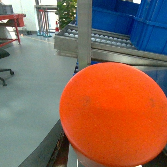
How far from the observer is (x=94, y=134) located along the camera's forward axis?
61 mm

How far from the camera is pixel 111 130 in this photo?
60 mm

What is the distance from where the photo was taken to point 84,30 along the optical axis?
2.186 feet

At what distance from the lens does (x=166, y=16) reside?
0.697m

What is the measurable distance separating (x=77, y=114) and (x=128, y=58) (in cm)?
72.8

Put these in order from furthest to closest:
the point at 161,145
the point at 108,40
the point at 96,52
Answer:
the point at 108,40 > the point at 96,52 > the point at 161,145

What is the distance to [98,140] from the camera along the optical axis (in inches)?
2.37

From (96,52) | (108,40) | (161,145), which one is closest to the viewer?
(161,145)

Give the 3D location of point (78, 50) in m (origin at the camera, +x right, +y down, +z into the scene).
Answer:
(-0.024, -0.166, 0.713)

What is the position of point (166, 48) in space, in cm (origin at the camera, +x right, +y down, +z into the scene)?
(47.4, -20.0, 77.4)

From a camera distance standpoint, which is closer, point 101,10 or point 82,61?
point 82,61

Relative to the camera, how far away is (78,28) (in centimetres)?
65.7

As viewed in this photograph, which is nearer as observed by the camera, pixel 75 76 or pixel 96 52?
pixel 75 76

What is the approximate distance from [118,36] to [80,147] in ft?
3.920

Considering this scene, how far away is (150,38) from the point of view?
0.759 metres

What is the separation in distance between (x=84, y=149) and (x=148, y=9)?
890 mm

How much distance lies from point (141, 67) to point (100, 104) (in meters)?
0.716

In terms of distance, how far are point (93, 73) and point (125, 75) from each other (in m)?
0.015

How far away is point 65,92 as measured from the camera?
0.222ft

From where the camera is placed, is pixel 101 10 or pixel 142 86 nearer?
pixel 142 86

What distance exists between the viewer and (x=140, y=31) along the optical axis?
834 mm

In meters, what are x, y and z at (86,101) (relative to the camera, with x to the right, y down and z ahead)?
(0.001, 0.008, 0.063)
